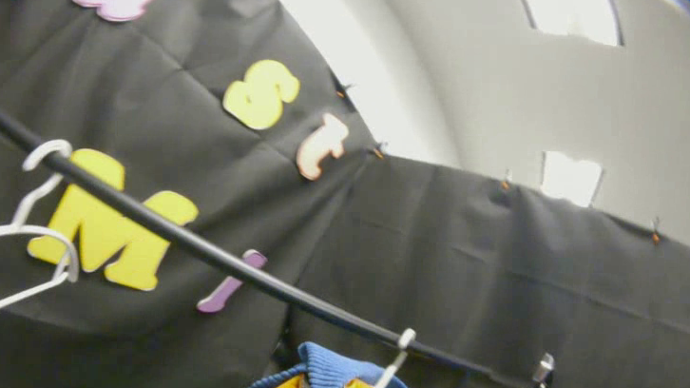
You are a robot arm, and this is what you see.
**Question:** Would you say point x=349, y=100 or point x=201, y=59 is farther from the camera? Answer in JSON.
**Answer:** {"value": "point x=349, y=100"}

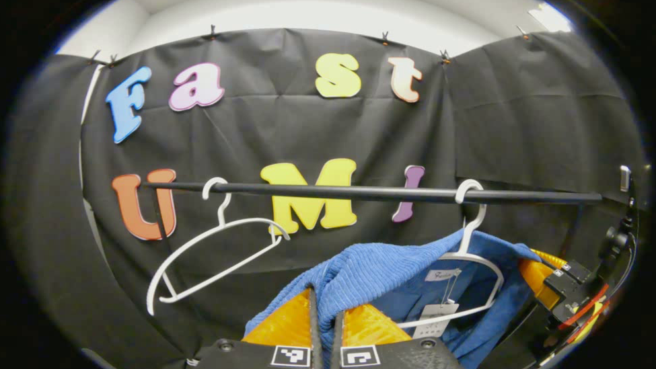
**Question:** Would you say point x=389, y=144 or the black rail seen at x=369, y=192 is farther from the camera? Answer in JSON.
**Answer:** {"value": "point x=389, y=144"}

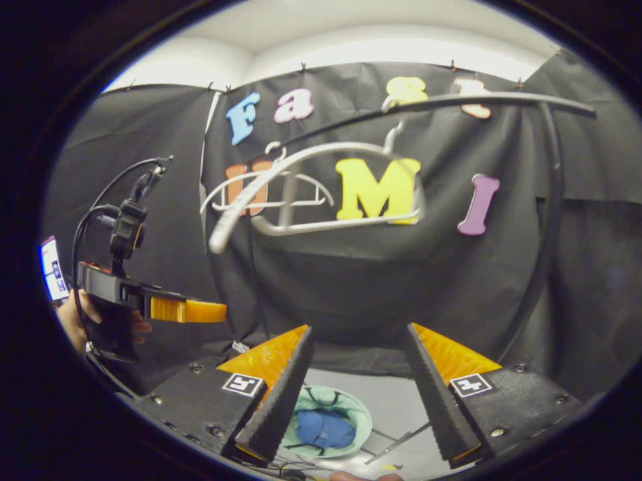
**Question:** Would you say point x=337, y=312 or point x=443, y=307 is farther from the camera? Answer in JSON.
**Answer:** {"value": "point x=337, y=312"}

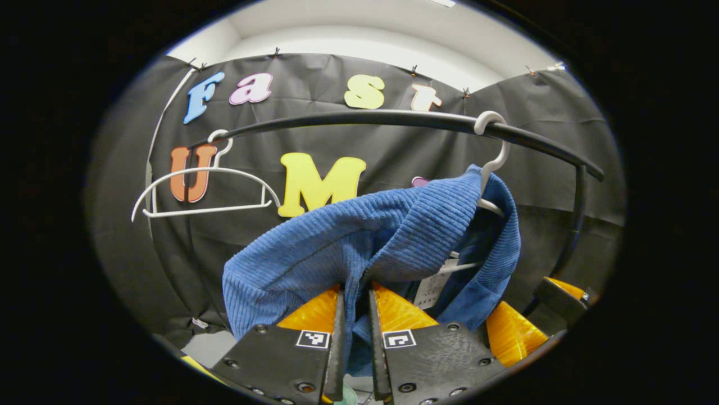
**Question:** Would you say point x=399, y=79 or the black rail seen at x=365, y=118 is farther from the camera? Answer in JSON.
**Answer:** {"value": "point x=399, y=79"}

